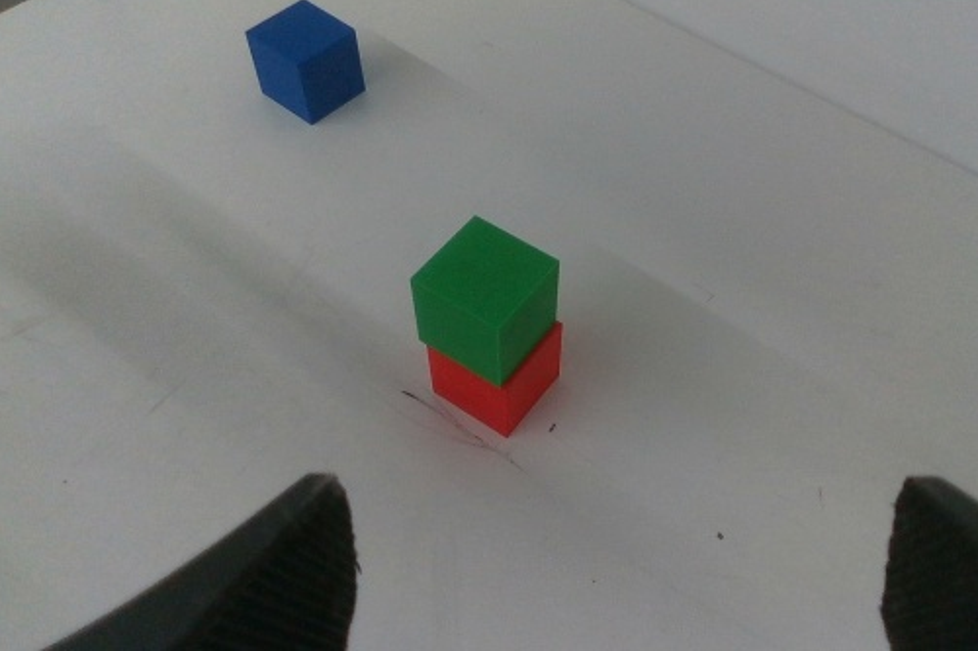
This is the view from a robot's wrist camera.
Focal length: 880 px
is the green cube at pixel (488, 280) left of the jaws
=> yes
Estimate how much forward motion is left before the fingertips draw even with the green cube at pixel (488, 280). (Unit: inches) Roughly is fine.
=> 11 inches from the fingertips.
